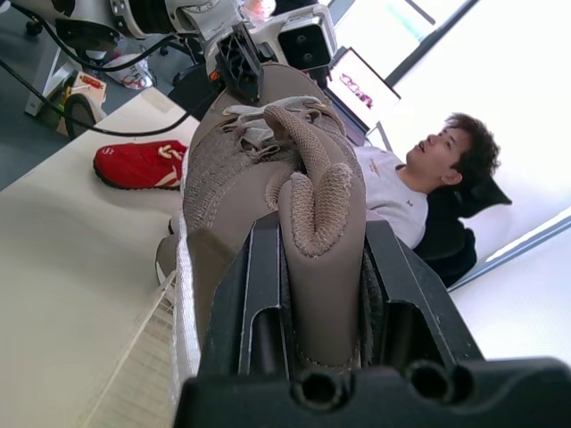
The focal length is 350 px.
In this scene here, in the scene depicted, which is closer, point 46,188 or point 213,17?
point 213,17

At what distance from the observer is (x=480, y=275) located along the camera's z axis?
103.2 centimetres

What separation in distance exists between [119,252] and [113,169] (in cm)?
11.8

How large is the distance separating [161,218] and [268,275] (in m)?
0.480

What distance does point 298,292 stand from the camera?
7.0 cm

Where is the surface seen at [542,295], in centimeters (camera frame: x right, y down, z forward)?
(63.6, 20.1, 85.5)

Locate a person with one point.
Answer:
[429,178]

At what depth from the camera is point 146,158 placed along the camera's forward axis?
0.504m

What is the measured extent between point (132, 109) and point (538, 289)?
1021 mm

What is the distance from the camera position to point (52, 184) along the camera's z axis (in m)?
0.427

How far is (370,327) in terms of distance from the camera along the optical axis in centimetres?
6.6

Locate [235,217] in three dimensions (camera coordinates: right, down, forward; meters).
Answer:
(-0.016, 0.001, 0.109)

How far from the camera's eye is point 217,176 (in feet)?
0.428

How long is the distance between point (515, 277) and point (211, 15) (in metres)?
1.002

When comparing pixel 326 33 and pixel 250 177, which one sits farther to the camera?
pixel 326 33

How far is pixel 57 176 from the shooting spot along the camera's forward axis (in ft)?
1.439

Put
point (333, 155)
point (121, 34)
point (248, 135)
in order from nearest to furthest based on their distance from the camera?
point (333, 155)
point (248, 135)
point (121, 34)

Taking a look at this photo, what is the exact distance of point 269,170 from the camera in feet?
0.385
